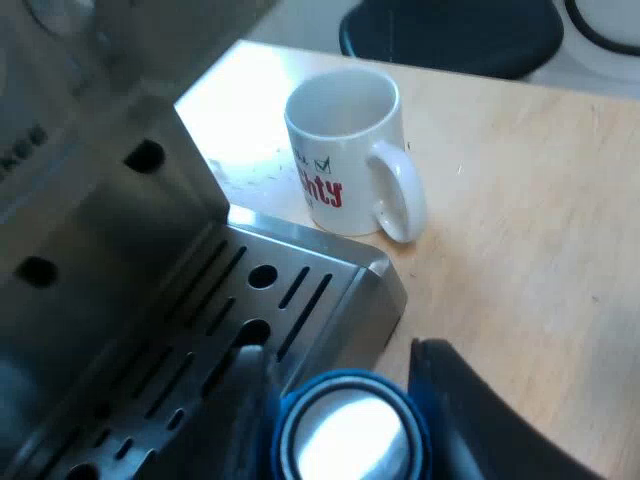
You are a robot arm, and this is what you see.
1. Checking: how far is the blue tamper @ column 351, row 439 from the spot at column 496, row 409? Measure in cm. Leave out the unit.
2.3
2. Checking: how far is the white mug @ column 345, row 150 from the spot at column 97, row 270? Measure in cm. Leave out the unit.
16.8
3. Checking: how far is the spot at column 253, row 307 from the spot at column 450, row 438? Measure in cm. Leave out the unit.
26.8
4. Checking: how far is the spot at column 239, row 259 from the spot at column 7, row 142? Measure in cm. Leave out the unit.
24.0
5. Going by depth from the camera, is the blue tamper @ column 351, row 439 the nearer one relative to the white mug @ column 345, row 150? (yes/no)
yes
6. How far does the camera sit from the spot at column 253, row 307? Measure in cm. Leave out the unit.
35.6
